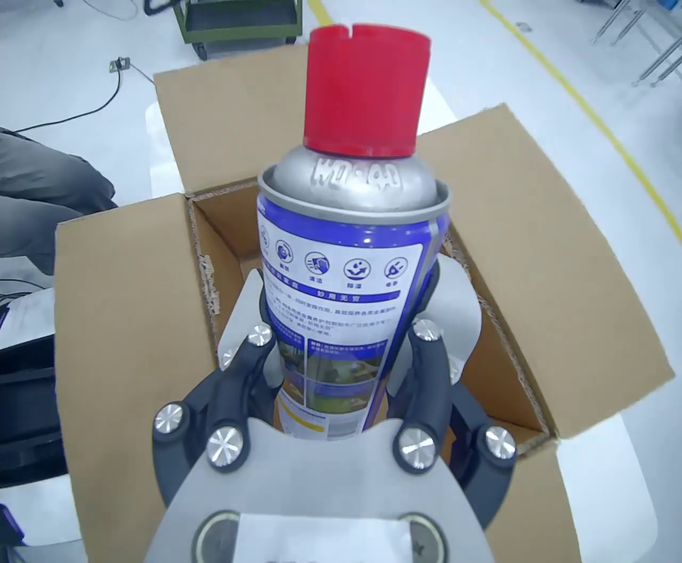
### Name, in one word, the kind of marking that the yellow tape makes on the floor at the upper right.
Line

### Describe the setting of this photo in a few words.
An indoor workshop or lab

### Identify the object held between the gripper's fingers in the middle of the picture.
It is a spray can with a red cap.

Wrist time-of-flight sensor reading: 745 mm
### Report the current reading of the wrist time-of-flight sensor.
The wrist time-of-flight sensor reads 745 mm.

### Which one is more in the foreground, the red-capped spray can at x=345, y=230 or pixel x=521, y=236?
the red-capped spray can at x=345, y=230

